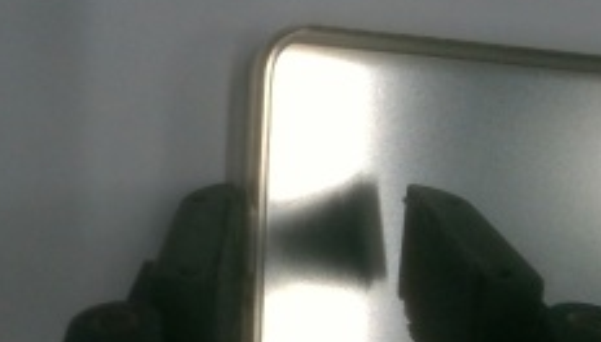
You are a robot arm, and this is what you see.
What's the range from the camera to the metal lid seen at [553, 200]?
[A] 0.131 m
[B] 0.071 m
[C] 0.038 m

[A]

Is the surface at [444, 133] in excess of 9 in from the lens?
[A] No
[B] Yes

[A]

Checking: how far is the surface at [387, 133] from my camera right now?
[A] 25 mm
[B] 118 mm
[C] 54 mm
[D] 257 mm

[B]

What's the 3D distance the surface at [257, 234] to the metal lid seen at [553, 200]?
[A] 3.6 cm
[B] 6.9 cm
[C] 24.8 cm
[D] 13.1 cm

[B]

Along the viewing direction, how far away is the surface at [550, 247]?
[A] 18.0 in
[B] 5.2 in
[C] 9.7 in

[B]

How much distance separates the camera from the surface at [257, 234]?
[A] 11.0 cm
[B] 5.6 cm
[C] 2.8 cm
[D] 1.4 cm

[A]

